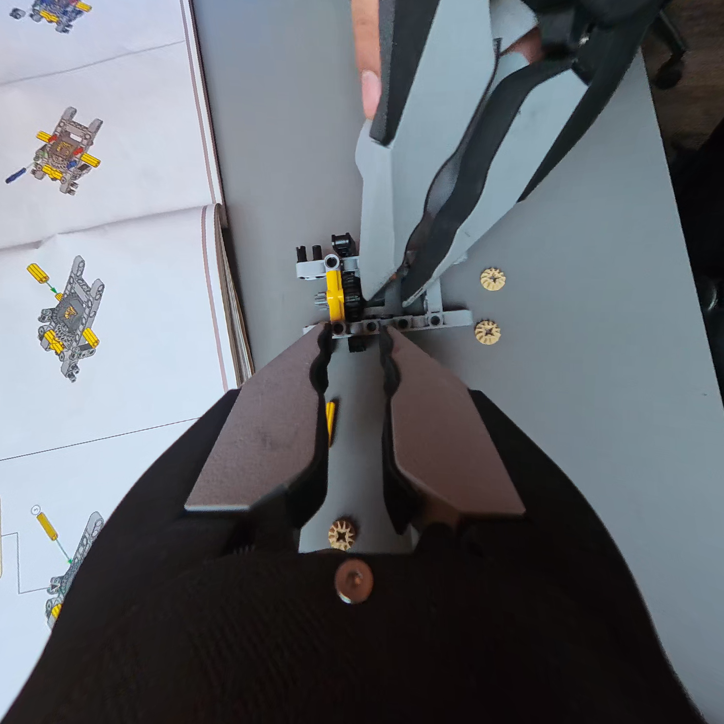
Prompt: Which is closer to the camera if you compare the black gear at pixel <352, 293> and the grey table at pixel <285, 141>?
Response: the black gear

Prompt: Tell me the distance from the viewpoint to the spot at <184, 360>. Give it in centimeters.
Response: 16.3 centimeters

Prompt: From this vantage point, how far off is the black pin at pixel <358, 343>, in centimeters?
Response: 16.1 centimeters

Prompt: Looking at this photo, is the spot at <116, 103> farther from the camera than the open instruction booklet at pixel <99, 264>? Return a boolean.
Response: true

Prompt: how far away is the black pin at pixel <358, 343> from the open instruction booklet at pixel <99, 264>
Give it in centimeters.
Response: 14.7 centimeters

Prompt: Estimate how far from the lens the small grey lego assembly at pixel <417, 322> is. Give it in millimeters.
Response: 164 millimeters

